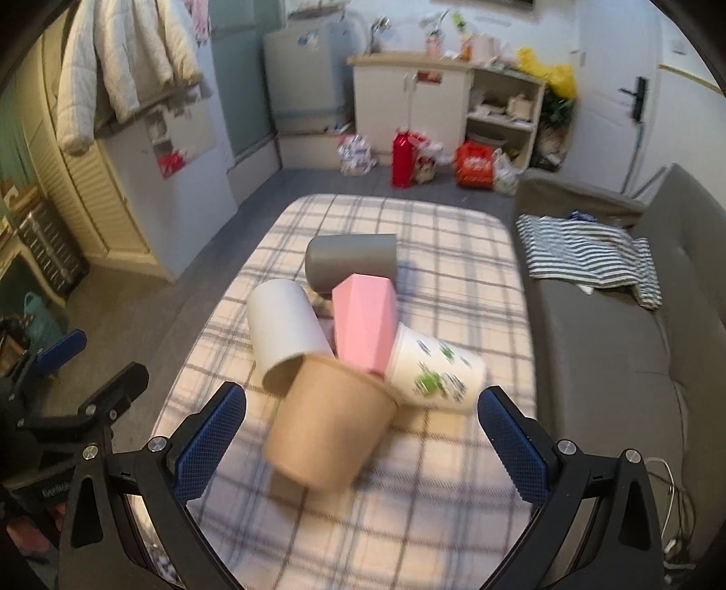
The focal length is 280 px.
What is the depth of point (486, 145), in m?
1.477
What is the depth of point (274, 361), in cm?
21.2
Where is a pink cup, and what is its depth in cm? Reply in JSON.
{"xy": [363, 325], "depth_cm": 24.6}
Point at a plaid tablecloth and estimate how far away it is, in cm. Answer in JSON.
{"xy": [435, 481], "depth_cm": 20.4}
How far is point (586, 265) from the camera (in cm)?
61.5
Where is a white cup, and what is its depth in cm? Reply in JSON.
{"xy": [287, 327], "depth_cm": 23.4}
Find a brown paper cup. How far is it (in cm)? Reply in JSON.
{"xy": [328, 419], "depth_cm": 17.5}
